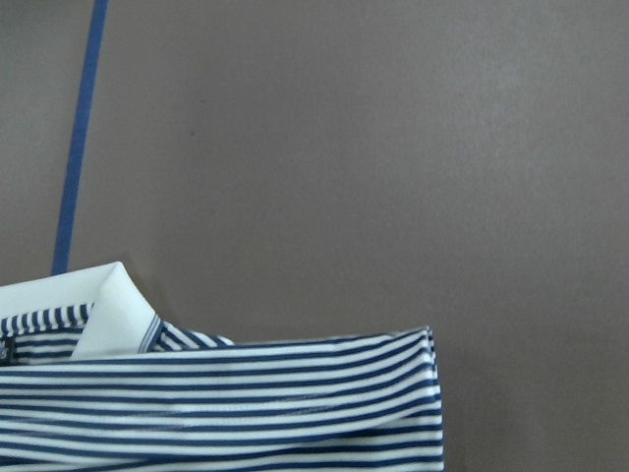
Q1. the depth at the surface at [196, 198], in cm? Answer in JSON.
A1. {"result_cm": 25.3}

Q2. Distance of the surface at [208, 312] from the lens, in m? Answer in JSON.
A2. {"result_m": 0.238}

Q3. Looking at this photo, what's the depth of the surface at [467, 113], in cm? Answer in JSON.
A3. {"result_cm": 23.9}

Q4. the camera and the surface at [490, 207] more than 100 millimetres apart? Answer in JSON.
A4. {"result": true}

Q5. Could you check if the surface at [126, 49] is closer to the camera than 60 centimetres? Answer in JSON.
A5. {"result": true}

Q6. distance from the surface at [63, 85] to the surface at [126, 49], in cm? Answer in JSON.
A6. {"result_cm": 4.6}

